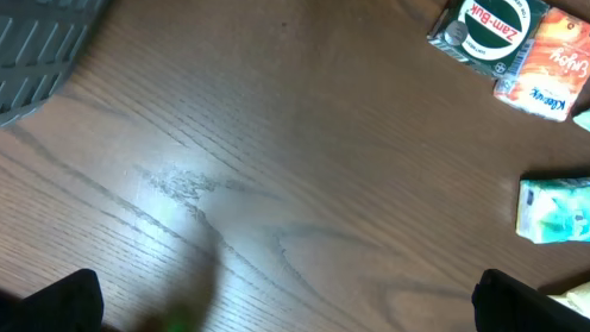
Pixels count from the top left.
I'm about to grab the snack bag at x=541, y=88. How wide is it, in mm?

47 mm

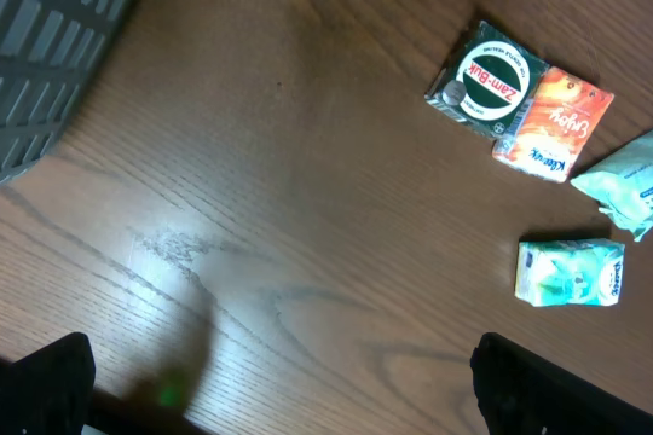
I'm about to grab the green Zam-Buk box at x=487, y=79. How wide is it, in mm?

70 mm

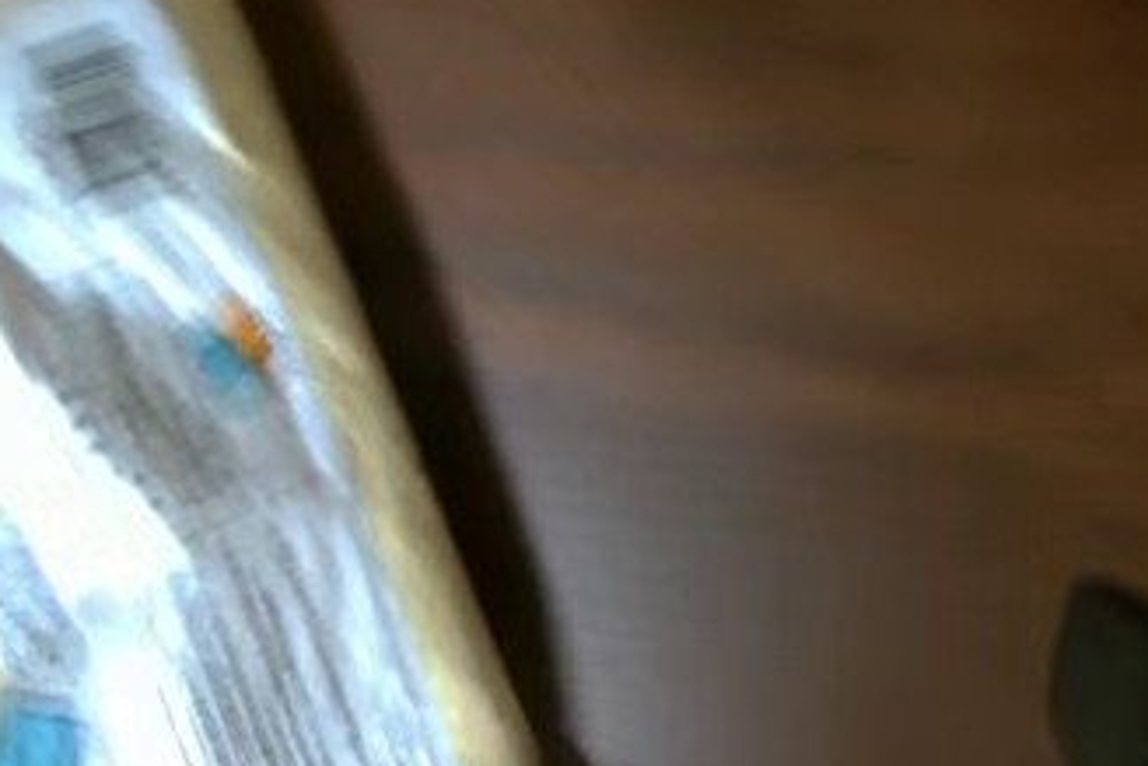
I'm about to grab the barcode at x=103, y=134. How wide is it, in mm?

16 mm

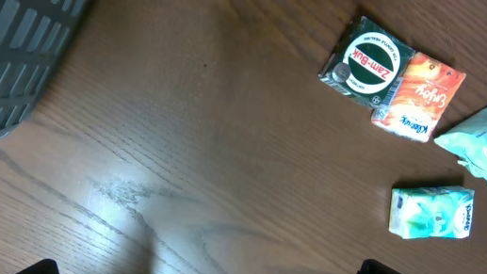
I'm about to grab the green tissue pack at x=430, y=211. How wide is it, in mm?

52 mm

